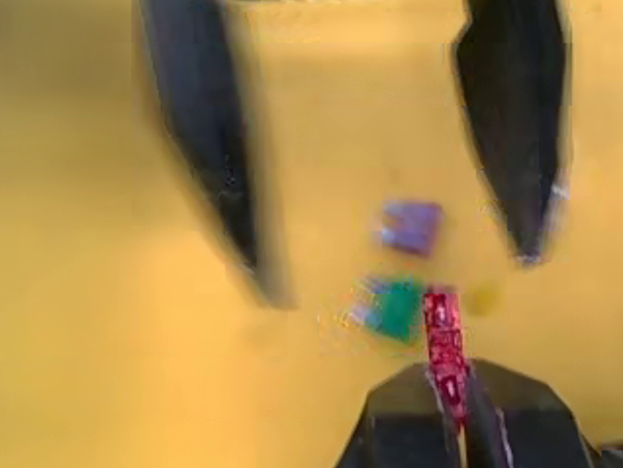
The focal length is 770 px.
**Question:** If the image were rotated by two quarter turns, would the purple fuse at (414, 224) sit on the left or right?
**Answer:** left

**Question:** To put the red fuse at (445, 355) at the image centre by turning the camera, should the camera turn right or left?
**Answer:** right

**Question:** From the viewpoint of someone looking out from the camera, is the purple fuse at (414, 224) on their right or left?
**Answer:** right

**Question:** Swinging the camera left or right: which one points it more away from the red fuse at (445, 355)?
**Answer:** left

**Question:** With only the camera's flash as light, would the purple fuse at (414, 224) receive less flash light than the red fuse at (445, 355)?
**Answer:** yes

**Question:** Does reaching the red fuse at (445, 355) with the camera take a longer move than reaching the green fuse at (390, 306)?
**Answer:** no

